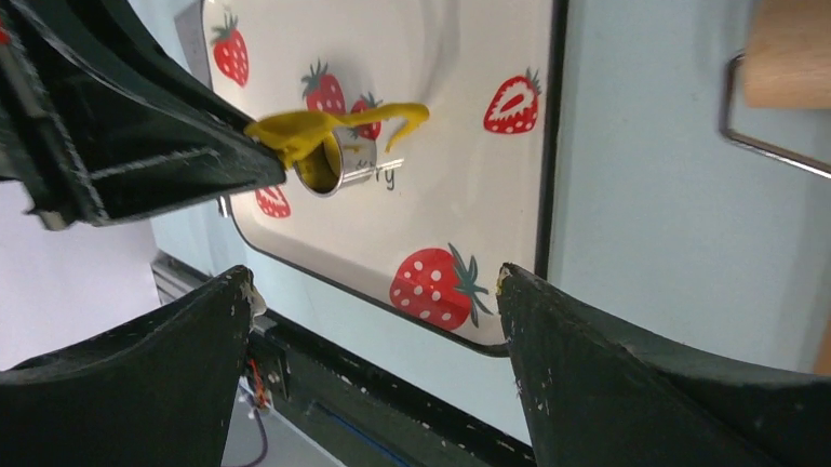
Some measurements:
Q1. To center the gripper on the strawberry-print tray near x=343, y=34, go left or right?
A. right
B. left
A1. B

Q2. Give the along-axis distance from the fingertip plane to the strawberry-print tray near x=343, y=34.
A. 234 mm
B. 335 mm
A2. A

